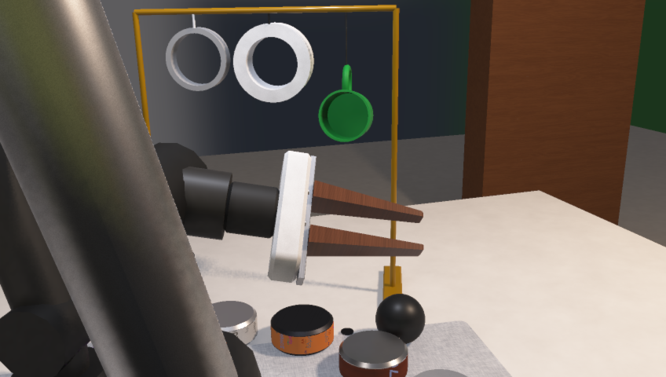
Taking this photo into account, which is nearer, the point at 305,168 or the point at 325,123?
the point at 305,168

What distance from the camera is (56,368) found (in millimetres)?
663

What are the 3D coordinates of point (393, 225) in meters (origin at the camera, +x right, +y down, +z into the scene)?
(0.093, 0.057, 0.944)

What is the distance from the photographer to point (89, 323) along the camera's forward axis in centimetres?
31.7

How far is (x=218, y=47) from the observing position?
0.894 meters

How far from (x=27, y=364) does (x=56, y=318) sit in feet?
0.206

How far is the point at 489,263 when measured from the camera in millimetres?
1085

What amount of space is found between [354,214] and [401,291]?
378mm

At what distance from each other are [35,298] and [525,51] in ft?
8.257

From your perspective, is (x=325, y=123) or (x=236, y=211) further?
(x=325, y=123)

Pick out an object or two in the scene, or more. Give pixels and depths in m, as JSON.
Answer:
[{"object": "can", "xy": [301, 330], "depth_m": 0.798}]

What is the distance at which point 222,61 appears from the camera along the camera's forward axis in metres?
0.899

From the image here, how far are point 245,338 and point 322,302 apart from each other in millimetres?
166

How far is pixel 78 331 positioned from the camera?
680 millimetres

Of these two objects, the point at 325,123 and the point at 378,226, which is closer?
the point at 325,123

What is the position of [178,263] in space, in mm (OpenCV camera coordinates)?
(-80, 39, 321)

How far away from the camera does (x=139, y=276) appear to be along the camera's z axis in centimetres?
30.6

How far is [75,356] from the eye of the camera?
696 millimetres
